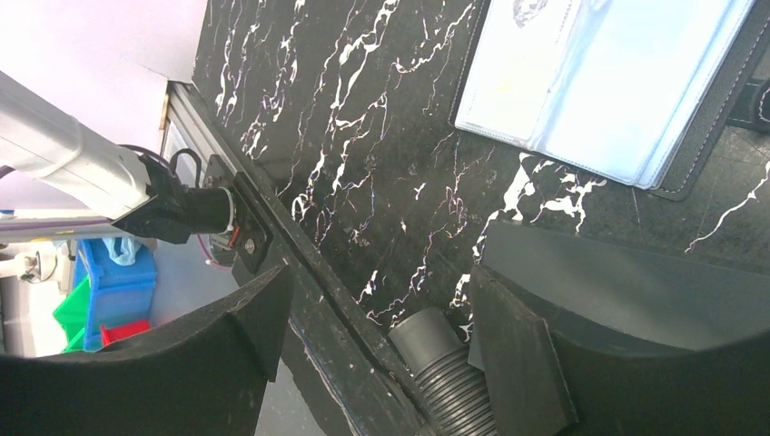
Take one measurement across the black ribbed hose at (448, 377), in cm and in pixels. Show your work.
Actual size: about 3.8 cm
Edge pixels: (422, 391), (470, 366)
Apparent size = sqrt((470 - 422)^2 + (391 - 366)^2) = 54 px
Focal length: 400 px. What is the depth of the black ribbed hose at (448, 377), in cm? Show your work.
Depth = focal length * actual size / apparent size = 400 * 3.8 / 54 = 28.1 cm
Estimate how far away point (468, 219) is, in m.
0.290
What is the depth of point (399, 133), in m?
0.334
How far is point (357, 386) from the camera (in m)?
0.387
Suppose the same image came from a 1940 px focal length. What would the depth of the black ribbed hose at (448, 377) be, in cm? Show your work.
Depth = focal length * actual size / apparent size = 1940 * 3.8 / 54 = 136.5 cm
